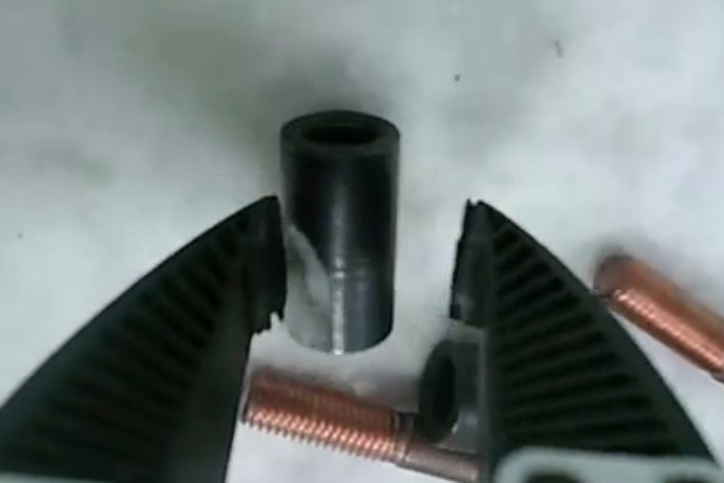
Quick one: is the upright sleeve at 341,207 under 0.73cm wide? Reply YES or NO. NO.
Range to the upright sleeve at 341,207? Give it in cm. 12.7cm.
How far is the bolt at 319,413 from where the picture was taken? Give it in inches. 6.1in.
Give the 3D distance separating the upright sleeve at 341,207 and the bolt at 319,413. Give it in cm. 5.1cm.
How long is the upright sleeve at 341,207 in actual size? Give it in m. 0.040m.
